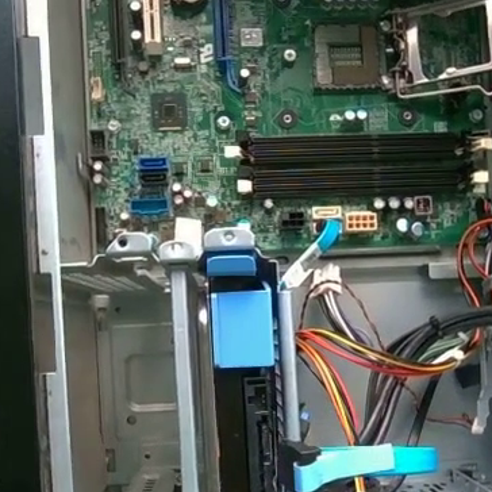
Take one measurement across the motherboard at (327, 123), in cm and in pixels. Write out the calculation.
Real span ≈ 24.7 cm
Endpoints: (89, 123), (484, 123)
Span in the image = 484 - 89 = 395 px
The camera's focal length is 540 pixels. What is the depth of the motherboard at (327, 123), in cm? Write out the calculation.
Distance from the camera = focal length × real span / span in the image = 540 × 24.7 / 395 = 33.8 cm
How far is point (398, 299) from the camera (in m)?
0.346
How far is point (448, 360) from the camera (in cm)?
28.9
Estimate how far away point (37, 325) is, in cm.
16.8
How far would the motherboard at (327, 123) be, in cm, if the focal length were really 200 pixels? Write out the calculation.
Distance from the camera = focal length × real span / span in the image = 200 × 24.7 / 395 = 12.5 cm
